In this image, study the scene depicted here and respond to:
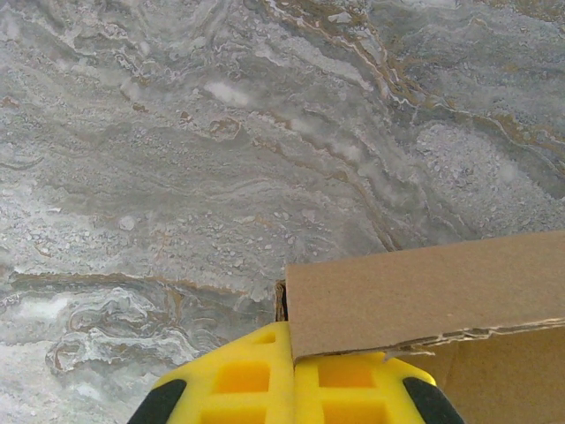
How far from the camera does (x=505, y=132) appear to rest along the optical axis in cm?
23.5

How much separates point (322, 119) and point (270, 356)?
19.5cm

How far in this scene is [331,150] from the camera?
0.782 ft

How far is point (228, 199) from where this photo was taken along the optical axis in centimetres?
23.8

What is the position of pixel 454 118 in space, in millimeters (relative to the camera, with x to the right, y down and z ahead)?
(115, -64, 237)

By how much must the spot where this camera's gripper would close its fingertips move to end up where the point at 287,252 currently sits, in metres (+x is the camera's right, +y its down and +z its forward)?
(-0.001, -0.008, 0.141)

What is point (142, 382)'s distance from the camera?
0.230m

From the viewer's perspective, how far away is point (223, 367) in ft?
0.227

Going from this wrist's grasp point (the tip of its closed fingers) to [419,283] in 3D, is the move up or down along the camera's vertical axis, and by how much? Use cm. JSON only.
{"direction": "up", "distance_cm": 1.7}

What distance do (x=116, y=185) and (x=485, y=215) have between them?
253mm

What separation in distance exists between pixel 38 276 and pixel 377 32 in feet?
0.964

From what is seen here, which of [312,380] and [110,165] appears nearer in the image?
[312,380]

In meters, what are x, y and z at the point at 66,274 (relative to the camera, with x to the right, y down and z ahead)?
(-0.153, 0.043, 0.238)

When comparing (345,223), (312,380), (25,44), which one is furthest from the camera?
(25,44)

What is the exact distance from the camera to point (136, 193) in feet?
0.791

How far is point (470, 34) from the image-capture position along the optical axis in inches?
9.50

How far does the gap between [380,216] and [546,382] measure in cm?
12.2

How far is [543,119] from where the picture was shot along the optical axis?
0.769 ft

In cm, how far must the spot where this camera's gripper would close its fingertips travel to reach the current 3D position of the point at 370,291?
2.6

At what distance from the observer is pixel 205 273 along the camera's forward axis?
23.5cm

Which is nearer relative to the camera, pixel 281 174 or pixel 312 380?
pixel 312 380

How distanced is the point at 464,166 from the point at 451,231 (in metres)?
0.046

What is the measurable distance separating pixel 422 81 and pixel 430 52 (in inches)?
0.87

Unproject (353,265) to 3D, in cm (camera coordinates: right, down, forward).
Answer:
(1.9, 1.5, 9.9)

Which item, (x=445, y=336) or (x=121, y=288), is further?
(x=121, y=288)

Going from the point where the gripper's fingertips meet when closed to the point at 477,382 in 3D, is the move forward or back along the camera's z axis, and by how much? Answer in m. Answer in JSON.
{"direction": "forward", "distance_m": 0.049}

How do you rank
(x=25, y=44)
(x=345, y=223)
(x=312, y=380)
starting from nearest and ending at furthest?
1. (x=312, y=380)
2. (x=345, y=223)
3. (x=25, y=44)
